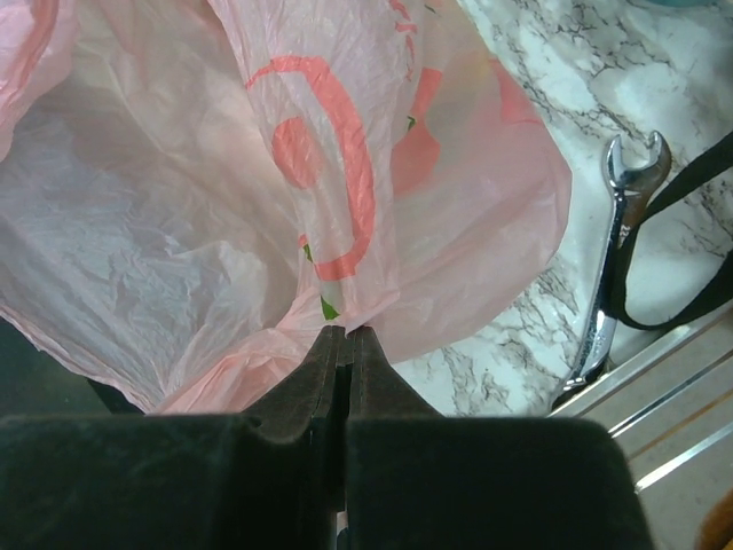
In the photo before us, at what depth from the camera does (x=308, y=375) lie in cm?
9.9

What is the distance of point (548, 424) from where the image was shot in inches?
1.33

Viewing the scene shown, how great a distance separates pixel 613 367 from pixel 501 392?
8.3 centimetres

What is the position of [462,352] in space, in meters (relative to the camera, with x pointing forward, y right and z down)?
(0.342, 0.070, 0.057)

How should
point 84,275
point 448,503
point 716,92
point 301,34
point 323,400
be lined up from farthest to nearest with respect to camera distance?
point 716,92 > point 84,275 > point 301,34 > point 323,400 > point 448,503

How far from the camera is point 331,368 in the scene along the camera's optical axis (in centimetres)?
10.3

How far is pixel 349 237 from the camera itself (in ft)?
0.459

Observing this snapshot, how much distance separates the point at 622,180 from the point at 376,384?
0.976 ft

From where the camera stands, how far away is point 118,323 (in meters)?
0.254

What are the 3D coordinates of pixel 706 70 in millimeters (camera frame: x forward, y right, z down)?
(303, 230, -141)

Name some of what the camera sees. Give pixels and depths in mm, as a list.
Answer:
- chrome spanner (613,246): 318 mm
- black strap (692,178): 249 mm

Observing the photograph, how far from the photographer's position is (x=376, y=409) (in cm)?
8.0

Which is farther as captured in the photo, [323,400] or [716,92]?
[716,92]

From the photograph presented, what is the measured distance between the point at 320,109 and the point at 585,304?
267 millimetres

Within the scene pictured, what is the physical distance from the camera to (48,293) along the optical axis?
24.8 centimetres

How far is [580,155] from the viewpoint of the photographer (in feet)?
1.043

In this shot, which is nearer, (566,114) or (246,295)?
(246,295)
